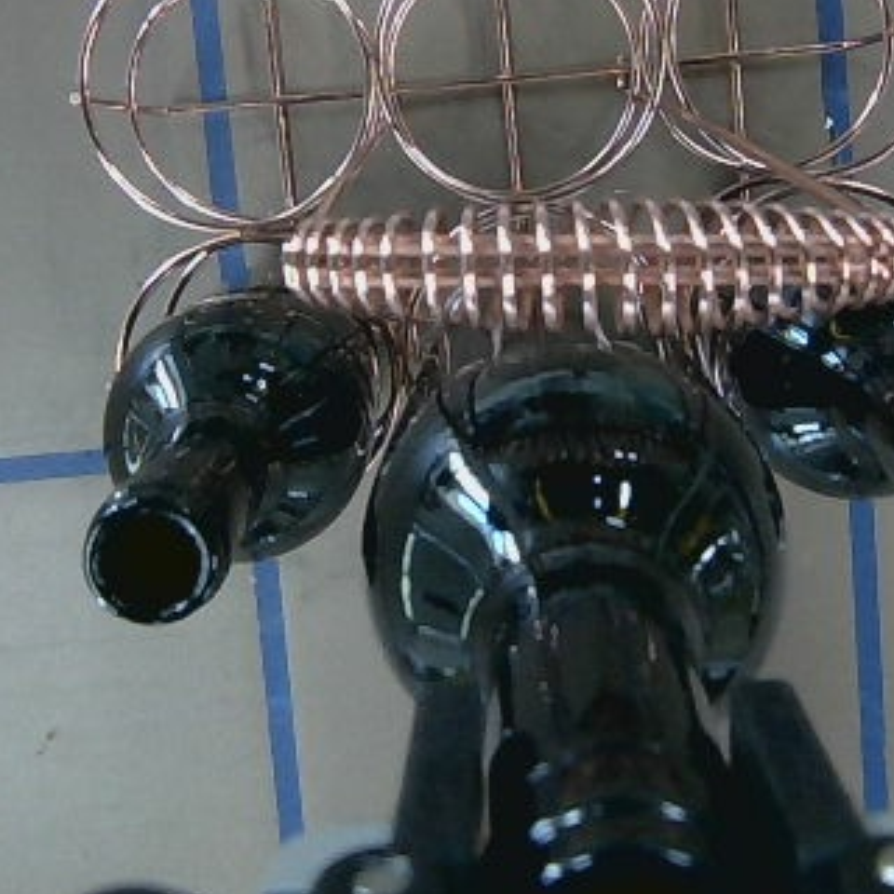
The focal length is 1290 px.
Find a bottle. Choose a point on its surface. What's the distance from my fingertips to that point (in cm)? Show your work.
Where the fingertips would meet: pixel (607, 762), depth ≈ 16.0 cm
Bottle: pixel (238, 409), depth ≈ 30.8 cm
Forward = object depth - fingertip depth = 30.8 - 16.0 = 14.8 cm
Right of the fingertips ≈ -7.8 cm
Down from the fingertips ≈ -2.8 cm
Total distance = √(forward² + right² + down²) = √(14.8² + (-7.8)² + (-2.8)²) = 17.0 cm
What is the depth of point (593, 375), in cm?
21.4
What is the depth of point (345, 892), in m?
0.11
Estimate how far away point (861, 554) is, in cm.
52.3
